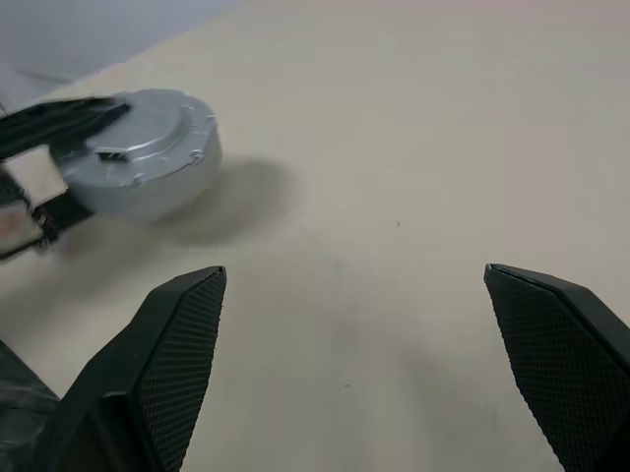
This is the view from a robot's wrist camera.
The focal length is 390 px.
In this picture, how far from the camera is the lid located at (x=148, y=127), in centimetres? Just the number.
18.8

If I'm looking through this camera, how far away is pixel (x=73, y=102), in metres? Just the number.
0.191

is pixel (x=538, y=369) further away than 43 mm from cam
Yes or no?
Yes

